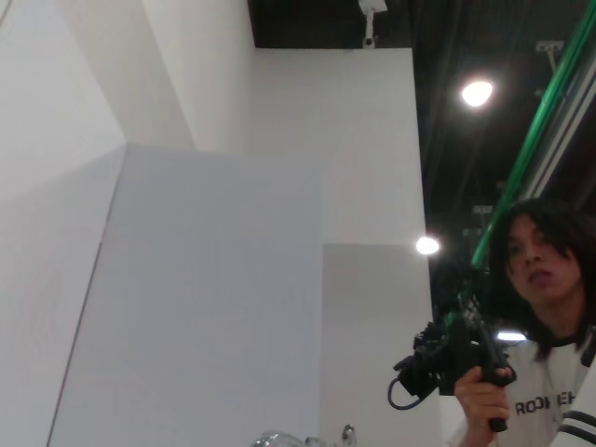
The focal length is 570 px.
Compute the depth of the person at pixel <540, 306> in camera coordinates. [cm] Reply in plain English. Answer: Roughly 111 centimeters.
How far does the camera sit from the spot at pixel <367, 410>? [cm] Reply in plain English. Answer: Estimated at 187 centimeters.
Assess if the spot at pixel <374, 190> is at a larger distance from the camera than the spot at pixel <190, 318>. True or false? Answer: true
Could you figure out which of the spot at pixel <324, 167> and the spot at pixel <380, 337> is farther away? Reply in plain English. Answer: The spot at pixel <324, 167> lies farther out.
Camera-to-spot at pixel <401, 139> range? [cm] Reply in plain English. Answer: 244 centimeters or so.
